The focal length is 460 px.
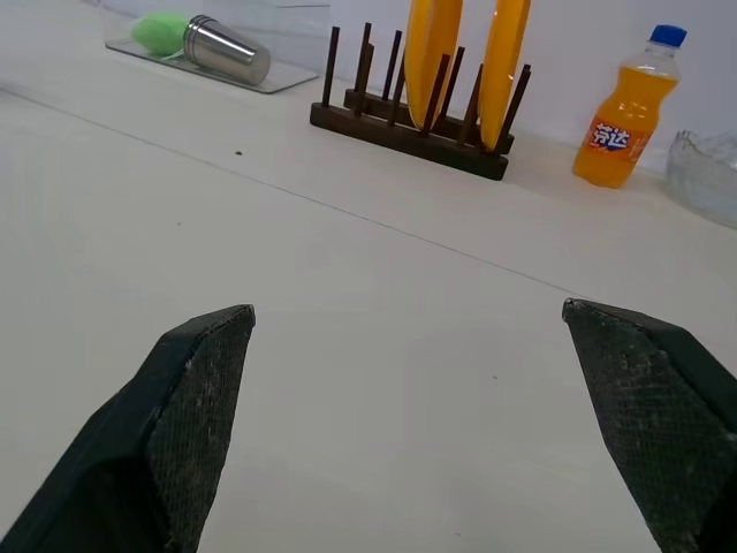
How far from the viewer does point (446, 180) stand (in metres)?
0.415

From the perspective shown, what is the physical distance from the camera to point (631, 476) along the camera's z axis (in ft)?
0.257

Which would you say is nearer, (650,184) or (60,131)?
(60,131)

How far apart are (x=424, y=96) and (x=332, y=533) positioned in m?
0.370

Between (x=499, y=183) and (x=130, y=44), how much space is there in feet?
1.607

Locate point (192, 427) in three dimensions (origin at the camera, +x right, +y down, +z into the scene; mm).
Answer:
(-26, 23, 70)

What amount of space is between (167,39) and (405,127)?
325 mm

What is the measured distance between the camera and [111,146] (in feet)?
1.101

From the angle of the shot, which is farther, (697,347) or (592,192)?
(592,192)

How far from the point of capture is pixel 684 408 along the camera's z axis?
0.215 feet

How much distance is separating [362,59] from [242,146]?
19.8 cm

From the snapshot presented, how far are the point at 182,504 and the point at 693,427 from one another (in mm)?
74

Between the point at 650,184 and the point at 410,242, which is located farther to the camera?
the point at 650,184

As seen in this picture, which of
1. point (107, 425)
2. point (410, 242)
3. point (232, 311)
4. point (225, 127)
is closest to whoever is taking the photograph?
point (107, 425)

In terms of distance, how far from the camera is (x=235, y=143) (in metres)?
0.387

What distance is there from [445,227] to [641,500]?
0.266 m

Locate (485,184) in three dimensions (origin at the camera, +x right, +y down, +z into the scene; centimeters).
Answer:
(11.5, -8.7, 42.5)

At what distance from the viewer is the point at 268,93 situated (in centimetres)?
52.8

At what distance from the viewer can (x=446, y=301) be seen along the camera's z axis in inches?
9.98

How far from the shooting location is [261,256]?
0.255m

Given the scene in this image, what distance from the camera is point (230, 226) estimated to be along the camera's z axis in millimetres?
275

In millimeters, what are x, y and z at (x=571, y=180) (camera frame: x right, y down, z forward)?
(225, -104, 486)

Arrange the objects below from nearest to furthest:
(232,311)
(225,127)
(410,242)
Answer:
(232,311) → (410,242) → (225,127)
